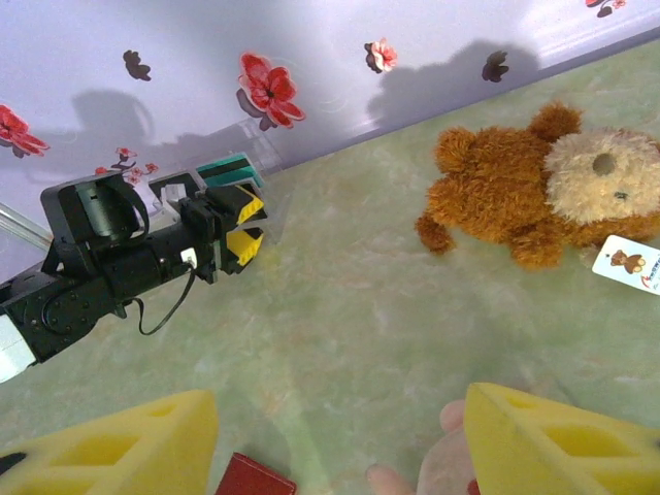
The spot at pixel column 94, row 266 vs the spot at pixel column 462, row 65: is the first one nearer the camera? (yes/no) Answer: Yes.
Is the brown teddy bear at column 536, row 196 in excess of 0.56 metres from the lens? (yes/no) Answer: No.
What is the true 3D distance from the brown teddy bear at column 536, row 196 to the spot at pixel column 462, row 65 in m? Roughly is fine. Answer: Approx. 0.26 metres.
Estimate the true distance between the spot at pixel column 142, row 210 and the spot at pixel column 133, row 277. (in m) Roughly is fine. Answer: Approx. 0.07 metres.
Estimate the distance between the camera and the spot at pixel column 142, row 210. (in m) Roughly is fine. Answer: Approx. 0.40 metres.
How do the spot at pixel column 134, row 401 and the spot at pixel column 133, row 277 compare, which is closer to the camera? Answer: The spot at pixel column 133, row 277.
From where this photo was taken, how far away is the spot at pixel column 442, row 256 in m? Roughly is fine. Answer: Approx. 0.42 metres.
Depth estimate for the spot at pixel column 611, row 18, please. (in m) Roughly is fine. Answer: Approx. 0.45 metres.
